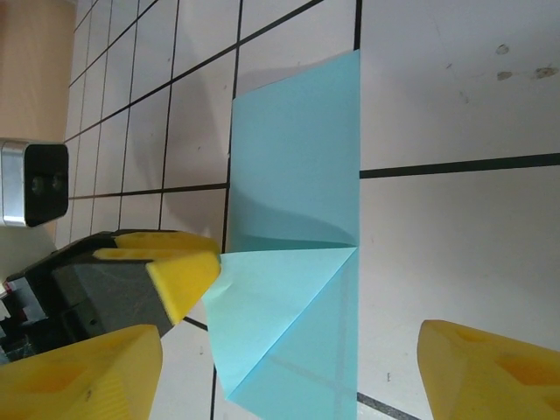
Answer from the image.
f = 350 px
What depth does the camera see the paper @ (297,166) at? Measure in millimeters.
191 mm
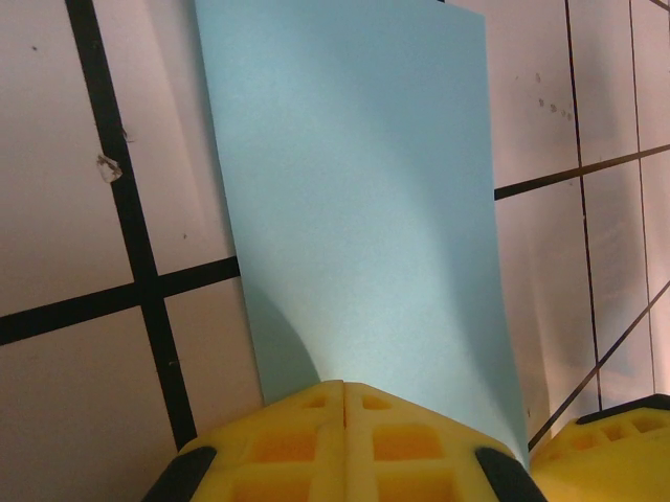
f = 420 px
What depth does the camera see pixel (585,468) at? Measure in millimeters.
151 mm
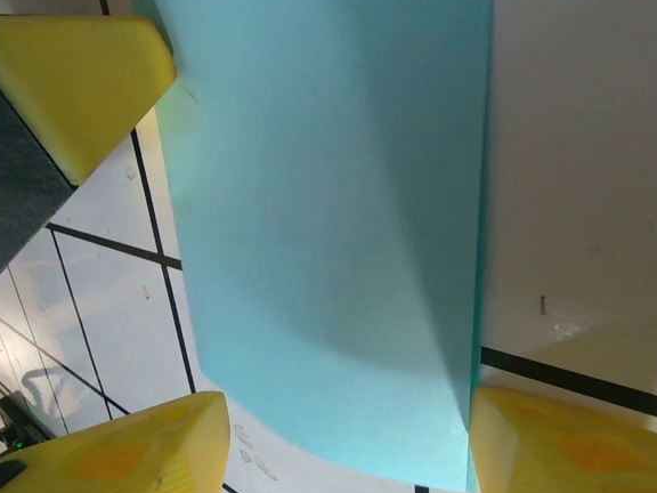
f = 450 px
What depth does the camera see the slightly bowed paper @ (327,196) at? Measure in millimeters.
100 mm
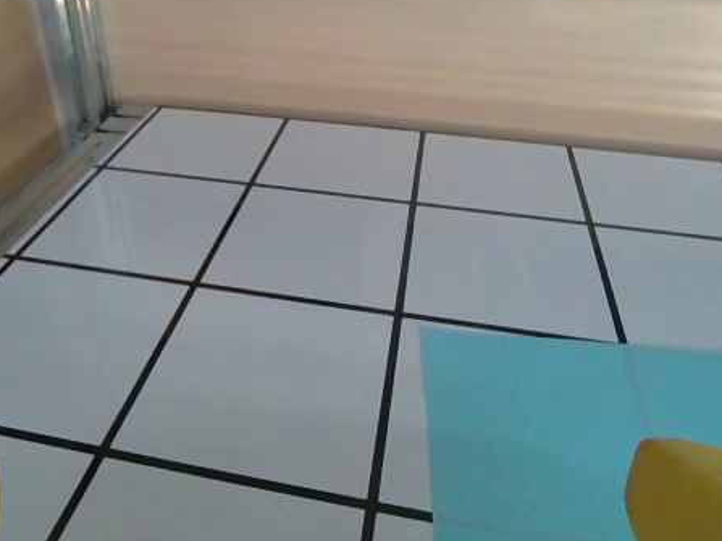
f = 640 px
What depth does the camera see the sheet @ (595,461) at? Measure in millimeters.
246 mm
